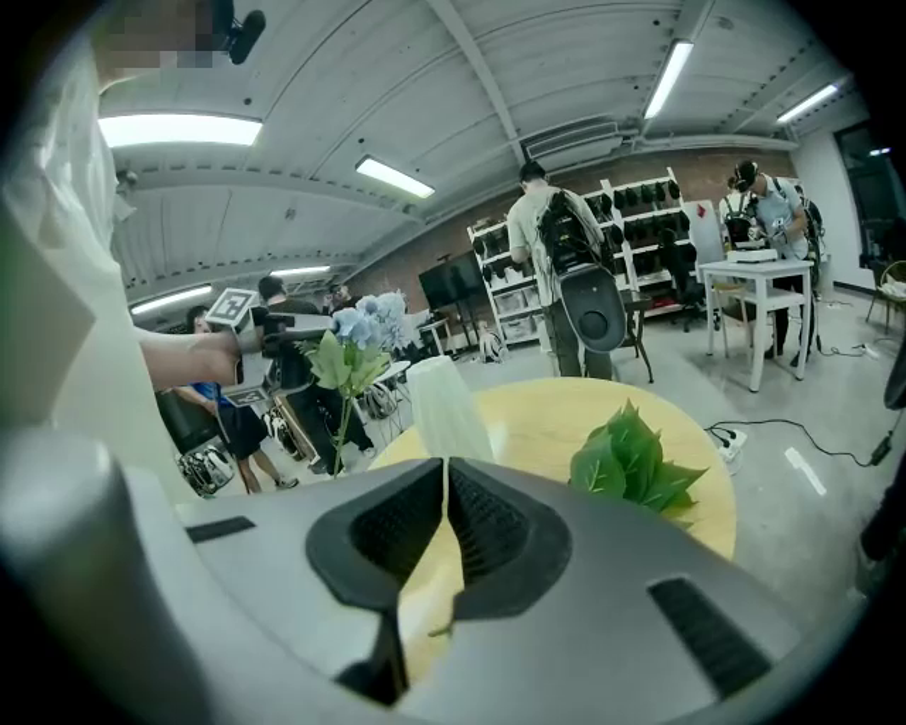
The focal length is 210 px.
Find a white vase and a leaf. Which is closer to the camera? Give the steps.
White vase: pixel (445, 411), depth ≈ 19.7 cm
Leaf: pixel (596, 472), depth ≈ 15.1 cm
Depths: 15.1 < 19.7
Answer: leaf
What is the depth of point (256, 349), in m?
0.221
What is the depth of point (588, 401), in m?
0.387
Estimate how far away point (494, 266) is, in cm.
294.9
